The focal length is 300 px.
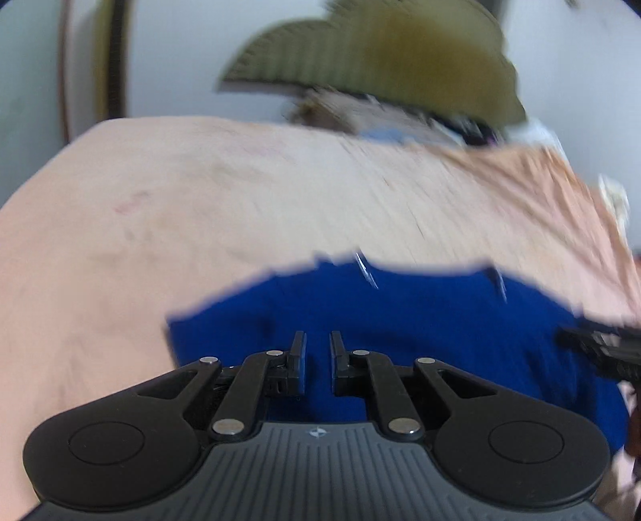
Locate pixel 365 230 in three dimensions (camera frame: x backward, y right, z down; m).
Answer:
(-0.324, 0.056, -0.038)

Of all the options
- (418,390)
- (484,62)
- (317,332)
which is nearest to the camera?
(418,390)

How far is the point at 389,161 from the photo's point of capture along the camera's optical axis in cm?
51.3

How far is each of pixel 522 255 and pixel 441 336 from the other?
27.0cm

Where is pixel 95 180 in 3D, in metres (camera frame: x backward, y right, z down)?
(-0.289, -0.275, -0.106)

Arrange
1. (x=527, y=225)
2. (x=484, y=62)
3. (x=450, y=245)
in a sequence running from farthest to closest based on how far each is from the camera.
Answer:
(x=484, y=62)
(x=527, y=225)
(x=450, y=245)

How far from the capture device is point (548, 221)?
475 mm

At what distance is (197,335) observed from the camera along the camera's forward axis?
7.07 inches

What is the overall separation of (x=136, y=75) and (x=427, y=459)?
137.3 centimetres

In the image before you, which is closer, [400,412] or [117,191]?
[400,412]

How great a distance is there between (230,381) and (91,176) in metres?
0.37

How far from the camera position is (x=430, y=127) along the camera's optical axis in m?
1.07

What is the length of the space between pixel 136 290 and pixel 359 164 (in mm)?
389

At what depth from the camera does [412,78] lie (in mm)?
1216

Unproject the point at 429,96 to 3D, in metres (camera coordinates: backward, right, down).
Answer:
(-1.316, 0.610, -0.896)

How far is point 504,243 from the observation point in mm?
390

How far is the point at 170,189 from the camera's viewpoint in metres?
0.30

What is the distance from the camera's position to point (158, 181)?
31.2 cm

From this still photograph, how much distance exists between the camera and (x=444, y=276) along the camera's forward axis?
293 millimetres

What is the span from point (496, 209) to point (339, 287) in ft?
1.39

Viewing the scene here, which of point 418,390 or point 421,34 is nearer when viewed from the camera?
point 418,390

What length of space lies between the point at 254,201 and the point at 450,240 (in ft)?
0.80
